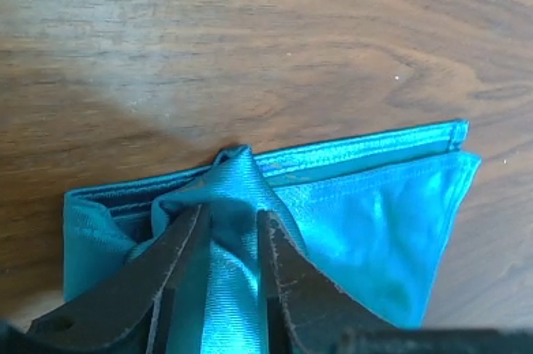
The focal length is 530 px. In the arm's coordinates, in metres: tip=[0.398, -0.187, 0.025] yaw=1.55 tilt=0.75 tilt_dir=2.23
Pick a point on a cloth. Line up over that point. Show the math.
Cloth: at (366, 204)
Spot straight below the gripper: (228, 215)
Error right in the picture ≈ 0.069 m
Error up in the picture ≈ -0.024 m (measured parallel to the ground, though from here the point appears above the landing spot)
Picture right, in the arm's axes = (cos(yaw), sin(yaw)) = (cos(1.55), sin(1.55)) = (0.021, 1.000)
Picture up, in the arm's axes = (-sin(yaw), cos(yaw)) = (-1.000, 0.021)
Move = error right * picture right + error up * picture up = 0.069 * (0.021, 1.000) + (-0.024) * (-1.000, 0.021) = (0.025, 0.068) m
Goal = tip + move = (0.398, -0.187) + (0.025, 0.068) = (0.423, -0.119) m
Length of the move = sqrt(0.025^2 + 0.068^2) = 0.072 m
Lined up to begin with (within 0.02 m)? 0.072 >= 0.02, so no
